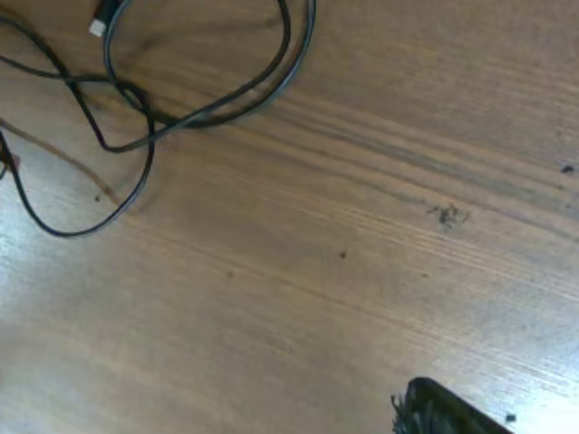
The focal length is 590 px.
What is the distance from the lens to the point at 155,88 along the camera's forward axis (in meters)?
0.331

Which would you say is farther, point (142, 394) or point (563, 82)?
point (142, 394)

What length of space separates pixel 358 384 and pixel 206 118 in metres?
0.174

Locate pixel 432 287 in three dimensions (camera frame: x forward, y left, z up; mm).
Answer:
(326, -73, -37)

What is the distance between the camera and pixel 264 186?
0.332m

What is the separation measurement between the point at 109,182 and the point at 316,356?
0.162m

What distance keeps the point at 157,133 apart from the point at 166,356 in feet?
0.478

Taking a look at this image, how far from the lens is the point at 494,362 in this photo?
12.99 inches

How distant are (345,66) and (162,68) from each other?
10.3 centimetres

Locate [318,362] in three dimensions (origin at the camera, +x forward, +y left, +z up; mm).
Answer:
(353, -15, -84)

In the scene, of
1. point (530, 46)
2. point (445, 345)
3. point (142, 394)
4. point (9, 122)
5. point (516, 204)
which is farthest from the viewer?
point (142, 394)

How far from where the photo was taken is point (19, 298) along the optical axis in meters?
0.394

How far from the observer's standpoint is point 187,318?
0.366 meters

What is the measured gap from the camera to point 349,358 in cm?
34.8

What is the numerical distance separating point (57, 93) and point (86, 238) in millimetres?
94

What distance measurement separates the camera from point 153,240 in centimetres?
35.8

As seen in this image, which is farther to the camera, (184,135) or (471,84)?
(184,135)

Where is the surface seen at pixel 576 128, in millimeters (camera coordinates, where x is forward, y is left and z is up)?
(291, -130, 42)

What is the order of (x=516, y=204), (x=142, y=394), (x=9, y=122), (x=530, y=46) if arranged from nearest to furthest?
(x=530, y=46), (x=516, y=204), (x=9, y=122), (x=142, y=394)

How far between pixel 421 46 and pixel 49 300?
284 mm

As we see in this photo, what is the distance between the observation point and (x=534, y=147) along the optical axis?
0.297 m

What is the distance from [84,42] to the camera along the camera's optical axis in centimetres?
33.3

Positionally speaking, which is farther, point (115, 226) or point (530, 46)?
point (115, 226)
